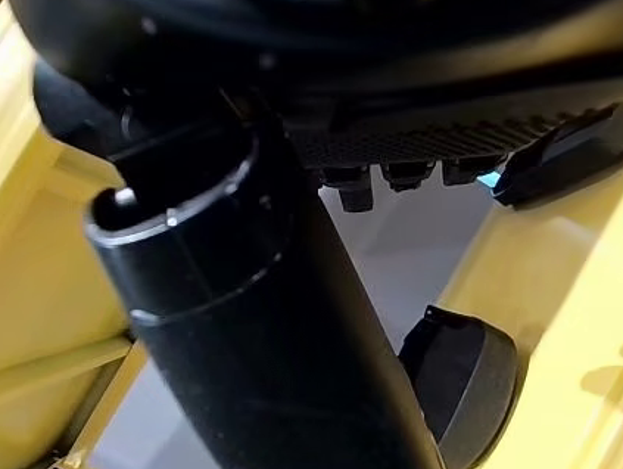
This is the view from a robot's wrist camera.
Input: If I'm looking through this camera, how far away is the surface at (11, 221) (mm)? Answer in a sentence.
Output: Relative to the camera, the surface at (11, 221) sits at a depth of 270 mm.
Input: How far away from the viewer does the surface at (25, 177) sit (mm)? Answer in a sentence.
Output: The camera is separated from the surface at (25, 177) by 266 mm.
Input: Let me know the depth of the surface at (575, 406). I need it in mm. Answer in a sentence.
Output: The distance from the camera to the surface at (575, 406) is 267 mm.
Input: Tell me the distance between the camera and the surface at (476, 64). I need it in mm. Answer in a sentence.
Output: As far as I can tell, the surface at (476, 64) is 52 mm from the camera.
